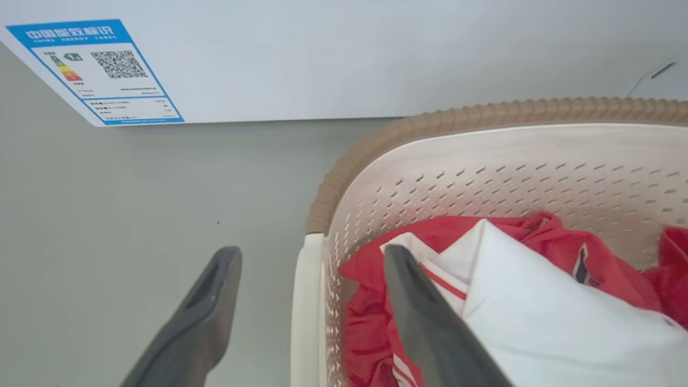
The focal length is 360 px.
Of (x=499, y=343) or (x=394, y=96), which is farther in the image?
(x=394, y=96)

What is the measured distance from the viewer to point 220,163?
28.7 cm

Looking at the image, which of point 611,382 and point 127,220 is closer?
point 611,382

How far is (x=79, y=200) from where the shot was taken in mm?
271

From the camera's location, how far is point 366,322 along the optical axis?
0.699 ft

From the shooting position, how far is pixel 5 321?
24.3 cm

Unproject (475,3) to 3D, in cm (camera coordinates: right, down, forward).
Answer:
(6.5, -9.4, 18.1)

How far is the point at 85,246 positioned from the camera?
262 mm

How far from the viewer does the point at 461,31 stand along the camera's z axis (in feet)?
0.648

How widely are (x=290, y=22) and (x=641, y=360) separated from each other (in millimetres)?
235

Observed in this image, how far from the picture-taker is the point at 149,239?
10.50 inches

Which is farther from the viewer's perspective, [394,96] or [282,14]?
[394,96]

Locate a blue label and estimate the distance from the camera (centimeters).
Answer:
[96, 68], 20.4 centimeters

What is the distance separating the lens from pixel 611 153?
195mm

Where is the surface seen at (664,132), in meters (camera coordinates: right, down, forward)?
(0.157, -0.030, 0.180)

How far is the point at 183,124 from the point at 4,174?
0.497 ft

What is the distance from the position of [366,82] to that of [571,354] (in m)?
0.186

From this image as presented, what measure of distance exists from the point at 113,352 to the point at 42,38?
0.211 m
